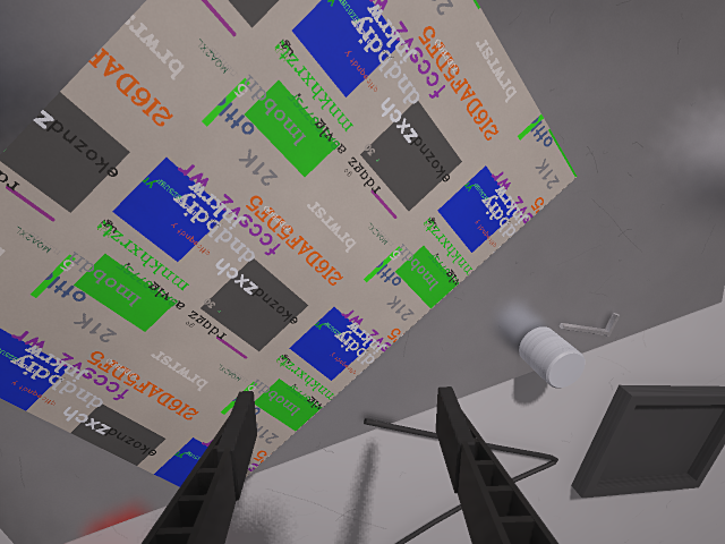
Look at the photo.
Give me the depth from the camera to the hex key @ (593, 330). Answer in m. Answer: 0.266 metres.
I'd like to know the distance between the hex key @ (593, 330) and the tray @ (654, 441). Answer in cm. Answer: 13.4 centimetres.
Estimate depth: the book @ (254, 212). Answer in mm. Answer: 173 millimetres.
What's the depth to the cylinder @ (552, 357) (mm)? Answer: 236 millimetres.
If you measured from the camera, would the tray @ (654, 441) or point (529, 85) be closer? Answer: Point (529, 85).
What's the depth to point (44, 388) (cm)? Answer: 17.8 centimetres.
